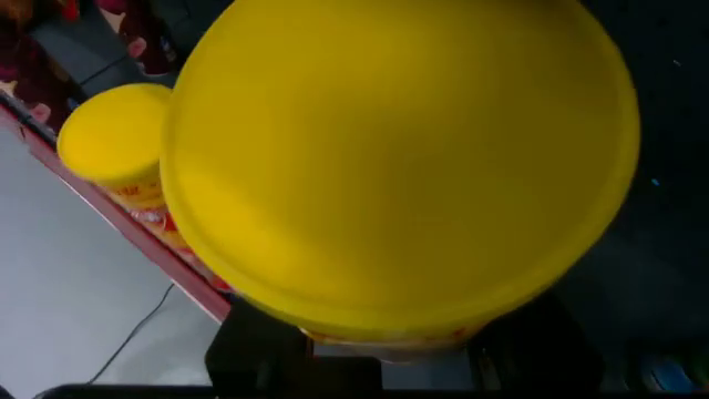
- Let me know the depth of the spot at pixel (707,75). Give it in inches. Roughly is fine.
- Around 10 inches
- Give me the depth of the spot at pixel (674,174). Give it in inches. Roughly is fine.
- Around 12 inches
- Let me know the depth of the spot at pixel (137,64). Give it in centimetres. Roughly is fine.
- Around 55 centimetres
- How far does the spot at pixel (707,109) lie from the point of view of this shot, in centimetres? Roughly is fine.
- Around 27 centimetres
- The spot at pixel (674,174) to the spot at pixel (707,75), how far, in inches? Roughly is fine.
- Around 4 inches
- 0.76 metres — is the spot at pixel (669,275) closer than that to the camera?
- Yes
